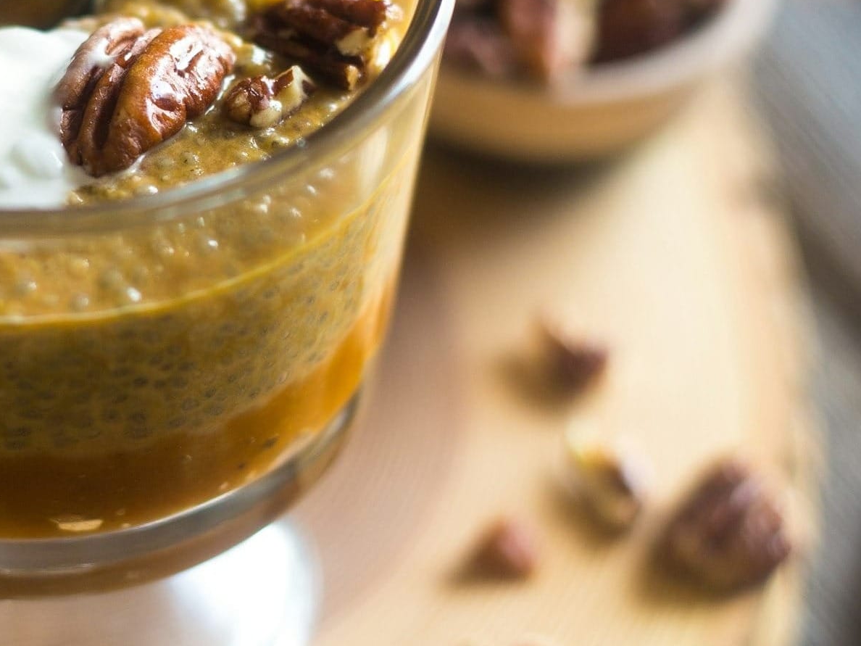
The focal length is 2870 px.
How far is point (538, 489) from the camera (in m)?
0.35
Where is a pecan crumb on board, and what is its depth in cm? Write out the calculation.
Pixel: (728, 529)
Edges: (717, 591), (740, 462)
Span in the image = sqrt((740 - 717)^2 + (591 - 462)^2) = 131 px
Actual span ≈ 1.5 cm
Depth = focal length * actual span / span in the image = 2870 * 1.5 / 131 = 32.9 cm
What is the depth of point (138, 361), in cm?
26.4
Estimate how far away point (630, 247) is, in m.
0.38
